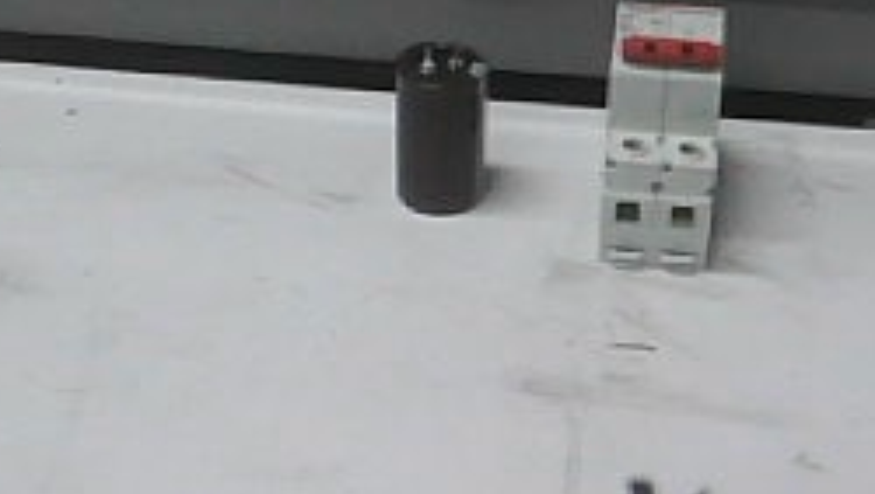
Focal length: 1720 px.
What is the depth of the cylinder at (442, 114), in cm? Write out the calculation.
Real size ≈ 5.7 cm
Endpoints: (442, 43), (442, 211)
Size in the image = 211 - 43 = 168 px
Depth = focal length * real size / size in the image = 1720 * 5.7 / 168 = 58.4 cm
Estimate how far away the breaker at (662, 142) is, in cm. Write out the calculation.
Real size ≈ 8.3 cm
Endpoints: (656, 263), (671, 4)
Size in the image = sqrt((671 - 656)^2 + (263 - 4)^2) = 259 px
Depth = focal length * real size / size in the image = 1720 * 8.3 / 259 = 55.1 cm
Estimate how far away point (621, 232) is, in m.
0.547
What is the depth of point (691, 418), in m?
0.500
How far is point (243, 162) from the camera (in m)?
0.595
